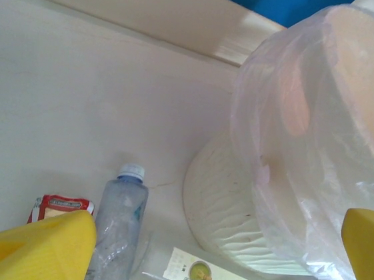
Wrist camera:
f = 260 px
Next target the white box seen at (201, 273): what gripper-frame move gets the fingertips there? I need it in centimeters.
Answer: left 1.7 cm, down 21.6 cm and forward 13.0 cm
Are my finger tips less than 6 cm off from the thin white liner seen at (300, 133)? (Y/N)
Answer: N
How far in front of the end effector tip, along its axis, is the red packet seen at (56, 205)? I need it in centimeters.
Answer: 13.4 cm
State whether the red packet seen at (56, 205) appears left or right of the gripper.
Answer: left
